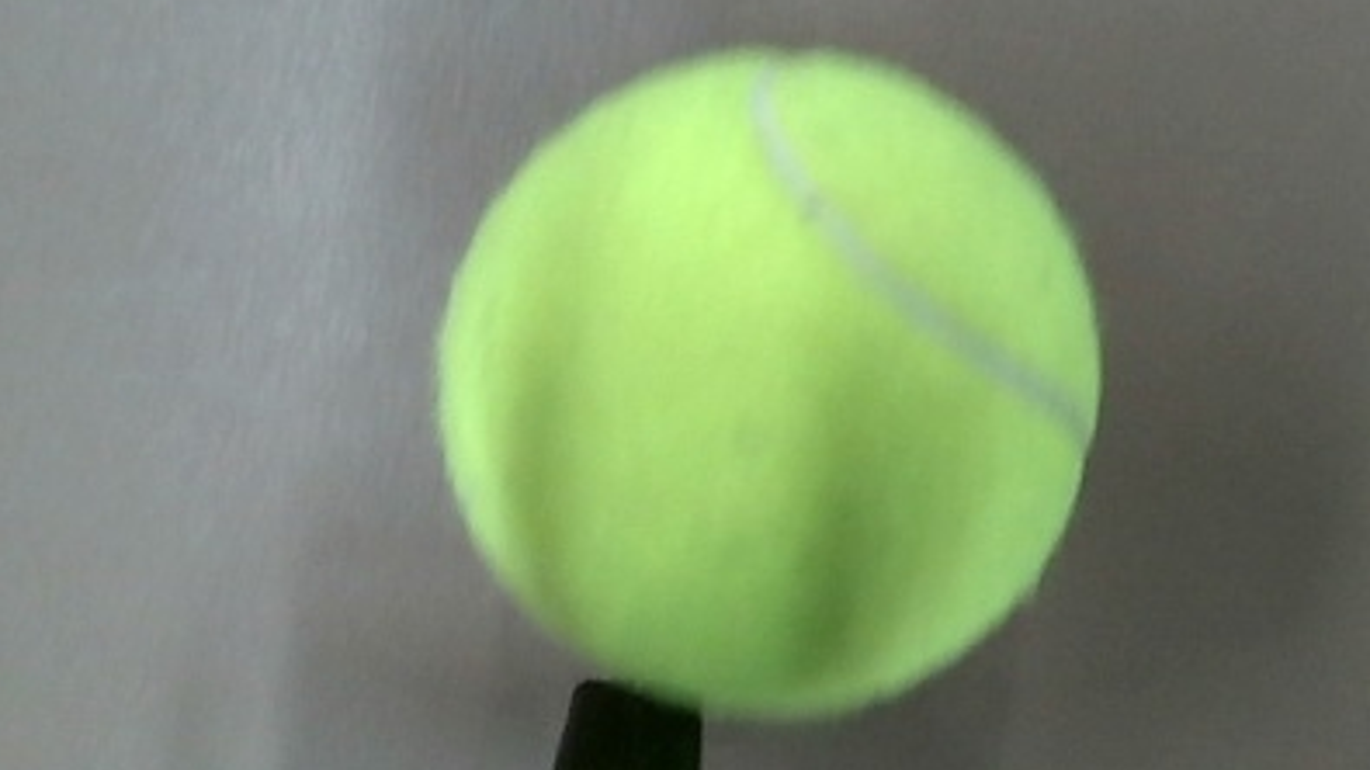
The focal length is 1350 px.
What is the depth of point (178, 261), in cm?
15.9
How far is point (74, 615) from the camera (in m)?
0.16
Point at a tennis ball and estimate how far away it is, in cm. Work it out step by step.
Pixel: (771, 341)
Opposite edges: (769, 53), (769, 716)
Span in the image = 716 − 53 = 663 px
Actual span ≈ 6.3 cm
Distance = focal length × actual span ÷ span in the image = 1350 × 6.3 ÷ 663 = 12.8 cm
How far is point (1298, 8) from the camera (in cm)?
16.4
